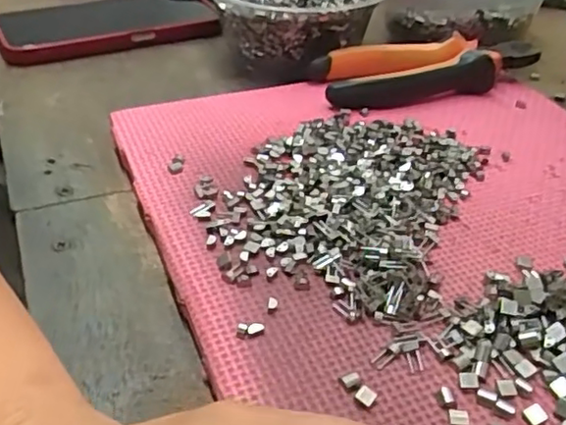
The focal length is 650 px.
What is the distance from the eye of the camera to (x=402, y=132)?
0.371 m

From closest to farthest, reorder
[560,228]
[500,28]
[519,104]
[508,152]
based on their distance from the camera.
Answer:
[560,228] → [508,152] → [519,104] → [500,28]

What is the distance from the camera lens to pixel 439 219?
312 millimetres

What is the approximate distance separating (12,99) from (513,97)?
0.327 m

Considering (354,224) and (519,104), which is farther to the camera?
(519,104)

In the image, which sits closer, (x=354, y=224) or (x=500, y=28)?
(x=354, y=224)

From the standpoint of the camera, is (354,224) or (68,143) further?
(68,143)

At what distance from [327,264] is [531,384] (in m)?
0.093

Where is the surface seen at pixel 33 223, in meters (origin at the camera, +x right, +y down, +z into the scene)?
(-0.125, 0.005, 0.324)

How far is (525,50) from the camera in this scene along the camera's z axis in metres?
0.440

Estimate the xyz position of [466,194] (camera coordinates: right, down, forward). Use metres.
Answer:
(0.094, -0.009, 0.332)

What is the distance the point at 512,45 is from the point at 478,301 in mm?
240

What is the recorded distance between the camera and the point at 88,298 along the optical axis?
28.6cm

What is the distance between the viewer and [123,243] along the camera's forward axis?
1.034 ft

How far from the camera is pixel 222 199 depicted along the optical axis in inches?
12.39

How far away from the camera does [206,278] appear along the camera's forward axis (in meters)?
0.276

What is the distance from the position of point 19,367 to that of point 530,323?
0.187 metres

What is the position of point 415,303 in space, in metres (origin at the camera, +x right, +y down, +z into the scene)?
(0.054, 0.037, 0.265)

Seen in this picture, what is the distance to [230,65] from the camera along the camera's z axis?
0.466 metres

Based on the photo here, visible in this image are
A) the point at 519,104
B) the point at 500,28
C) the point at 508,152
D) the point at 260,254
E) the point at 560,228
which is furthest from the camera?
the point at 500,28

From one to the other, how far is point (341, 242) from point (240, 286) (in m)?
0.051

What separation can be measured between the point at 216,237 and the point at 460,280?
0.110 metres

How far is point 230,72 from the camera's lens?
46.5 centimetres
